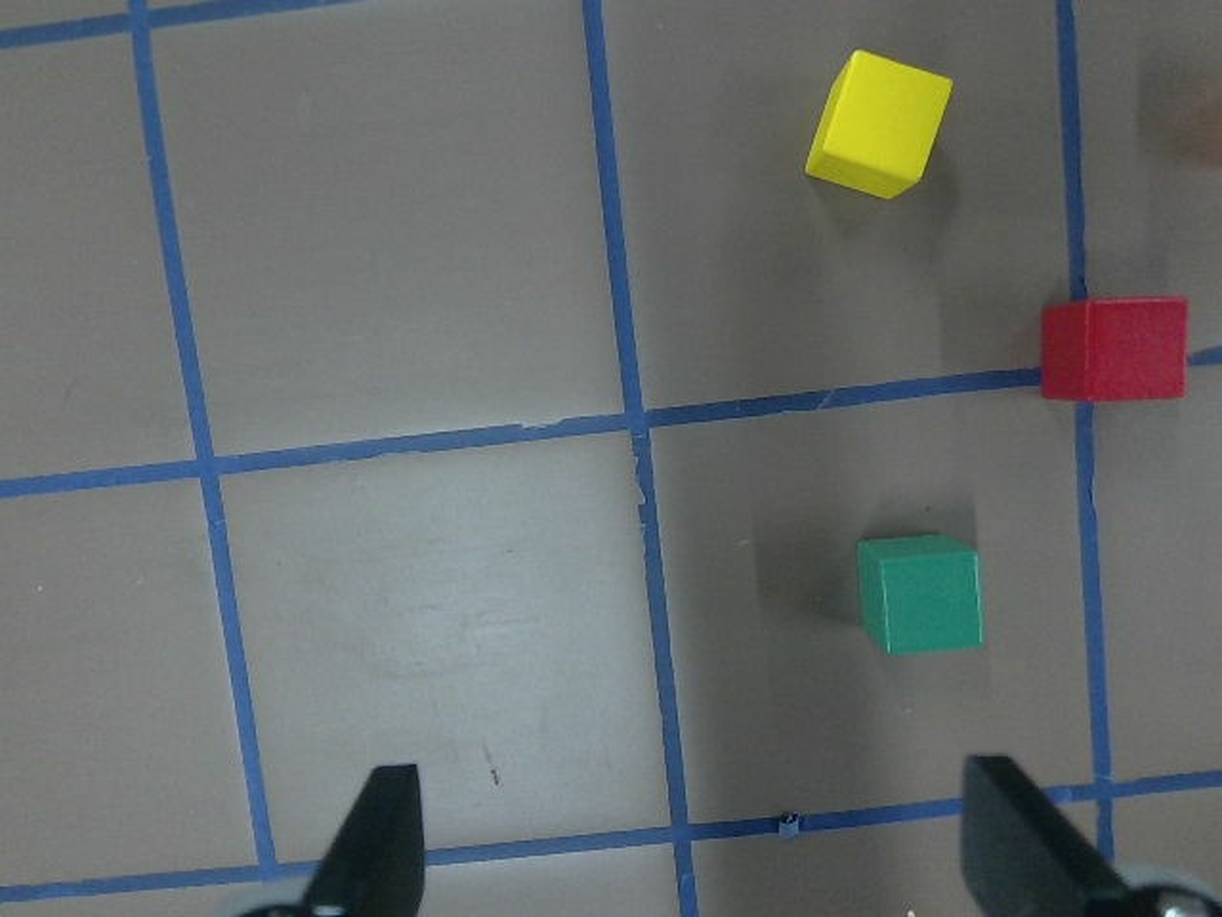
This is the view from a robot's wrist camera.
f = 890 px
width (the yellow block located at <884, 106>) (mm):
53
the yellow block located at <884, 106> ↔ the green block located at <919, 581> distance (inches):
8.9
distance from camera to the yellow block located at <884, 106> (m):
0.413
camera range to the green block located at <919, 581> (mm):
434
